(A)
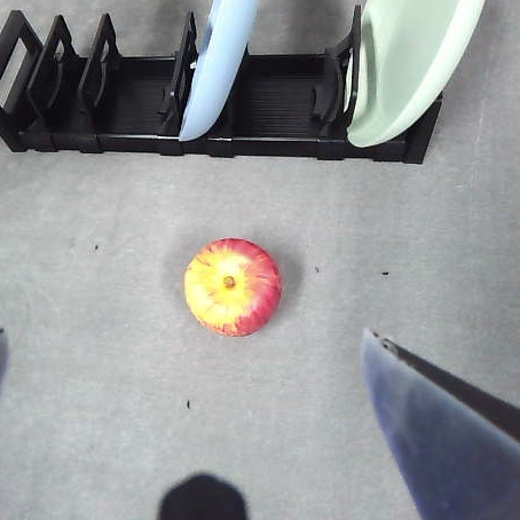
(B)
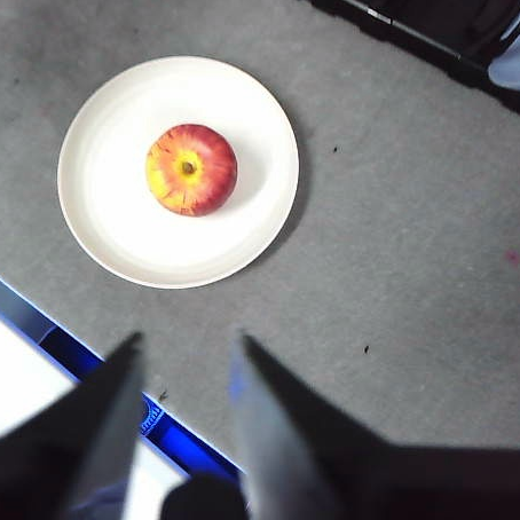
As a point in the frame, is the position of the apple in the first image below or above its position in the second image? below
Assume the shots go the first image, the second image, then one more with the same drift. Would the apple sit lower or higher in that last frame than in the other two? higher
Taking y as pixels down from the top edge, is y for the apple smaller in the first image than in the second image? no
